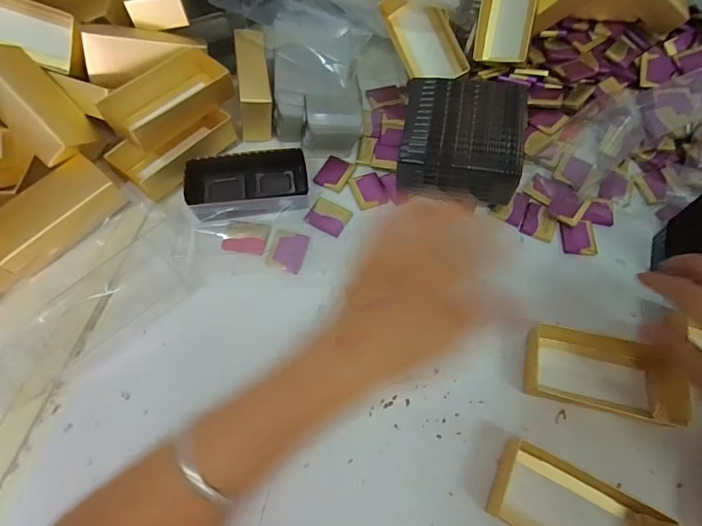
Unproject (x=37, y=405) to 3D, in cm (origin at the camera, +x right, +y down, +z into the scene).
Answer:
(-24.9, 11.4, 33.4)

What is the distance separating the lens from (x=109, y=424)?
1.070 feet

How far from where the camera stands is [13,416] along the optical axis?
0.330 meters

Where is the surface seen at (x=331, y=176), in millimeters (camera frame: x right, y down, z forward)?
(-20, -92, 434)

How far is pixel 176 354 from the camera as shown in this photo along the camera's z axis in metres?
0.352

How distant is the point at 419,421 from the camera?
0.326 metres

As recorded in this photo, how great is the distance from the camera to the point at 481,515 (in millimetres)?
297

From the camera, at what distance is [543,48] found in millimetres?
486

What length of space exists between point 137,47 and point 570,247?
0.484 metres

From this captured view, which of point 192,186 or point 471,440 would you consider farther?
point 192,186

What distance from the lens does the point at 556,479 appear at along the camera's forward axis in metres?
0.301

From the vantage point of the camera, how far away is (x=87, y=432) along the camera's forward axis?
0.324 m

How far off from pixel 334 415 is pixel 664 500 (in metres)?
0.271

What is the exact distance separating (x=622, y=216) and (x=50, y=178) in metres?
0.567

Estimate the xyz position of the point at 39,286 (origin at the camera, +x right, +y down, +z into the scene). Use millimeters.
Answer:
(-280, 21, 378)

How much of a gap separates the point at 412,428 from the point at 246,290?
0.615 ft

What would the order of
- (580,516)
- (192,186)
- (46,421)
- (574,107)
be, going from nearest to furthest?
(580,516) → (46,421) → (192,186) → (574,107)

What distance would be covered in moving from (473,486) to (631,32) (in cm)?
54.3

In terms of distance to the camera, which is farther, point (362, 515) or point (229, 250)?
point (229, 250)

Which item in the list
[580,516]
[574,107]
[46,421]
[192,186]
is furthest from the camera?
[574,107]

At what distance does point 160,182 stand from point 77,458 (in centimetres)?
24.1

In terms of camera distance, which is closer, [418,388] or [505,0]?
[418,388]

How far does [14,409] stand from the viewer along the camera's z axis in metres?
0.333
